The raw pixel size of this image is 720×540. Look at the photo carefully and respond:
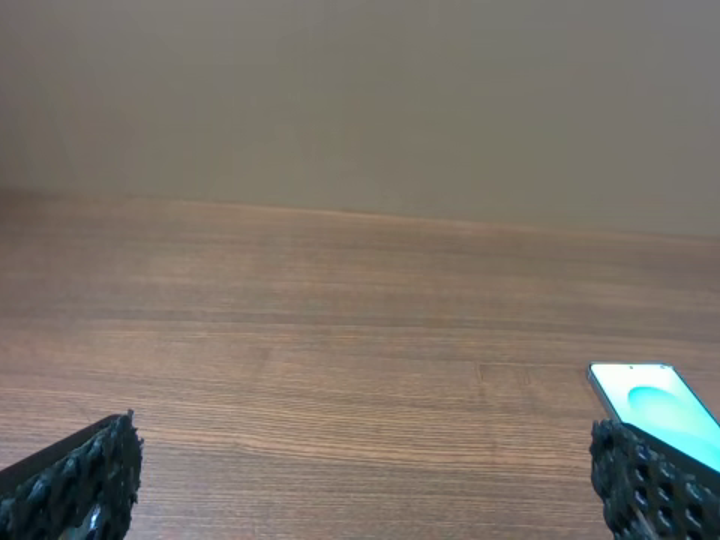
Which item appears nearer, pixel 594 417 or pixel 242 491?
pixel 242 491

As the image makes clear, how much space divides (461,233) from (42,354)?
440 mm

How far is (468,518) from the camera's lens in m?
0.267

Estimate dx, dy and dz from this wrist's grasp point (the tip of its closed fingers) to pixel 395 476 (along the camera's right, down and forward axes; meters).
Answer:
(0.019, 0.089, 0.194)

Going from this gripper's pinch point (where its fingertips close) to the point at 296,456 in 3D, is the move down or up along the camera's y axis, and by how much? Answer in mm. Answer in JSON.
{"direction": "down", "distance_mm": 81}

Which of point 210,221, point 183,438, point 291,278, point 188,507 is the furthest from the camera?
point 210,221

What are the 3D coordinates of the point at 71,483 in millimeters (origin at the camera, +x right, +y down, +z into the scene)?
(-45, 33, 76)

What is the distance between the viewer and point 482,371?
0.375m

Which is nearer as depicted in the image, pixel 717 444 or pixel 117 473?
pixel 117 473

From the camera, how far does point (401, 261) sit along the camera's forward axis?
1.713ft

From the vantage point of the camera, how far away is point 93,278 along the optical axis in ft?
1.535

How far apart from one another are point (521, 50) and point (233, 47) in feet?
1.044

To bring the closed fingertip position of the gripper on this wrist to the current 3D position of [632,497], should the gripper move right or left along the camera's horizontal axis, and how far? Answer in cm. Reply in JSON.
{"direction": "right", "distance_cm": 4.6}

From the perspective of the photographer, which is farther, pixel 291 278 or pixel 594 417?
pixel 291 278

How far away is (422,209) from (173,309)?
1.092 ft

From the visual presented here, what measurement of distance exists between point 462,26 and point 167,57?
331 mm

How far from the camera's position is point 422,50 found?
0.532 metres

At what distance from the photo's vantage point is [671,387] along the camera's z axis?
353 millimetres

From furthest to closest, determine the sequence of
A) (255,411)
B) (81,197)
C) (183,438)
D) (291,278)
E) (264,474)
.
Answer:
1. (81,197)
2. (291,278)
3. (255,411)
4. (183,438)
5. (264,474)

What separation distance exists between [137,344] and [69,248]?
201mm

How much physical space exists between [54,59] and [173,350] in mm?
409

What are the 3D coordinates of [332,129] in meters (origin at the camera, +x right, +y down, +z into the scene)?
(-0.033, -0.167, 0.582)

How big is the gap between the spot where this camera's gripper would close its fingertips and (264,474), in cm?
21.8

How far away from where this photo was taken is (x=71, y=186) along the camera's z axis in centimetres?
63.9

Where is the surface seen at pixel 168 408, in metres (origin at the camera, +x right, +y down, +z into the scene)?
(-0.128, 0.093, 0.328)

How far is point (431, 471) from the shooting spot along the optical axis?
293mm

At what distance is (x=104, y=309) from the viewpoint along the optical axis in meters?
0.423
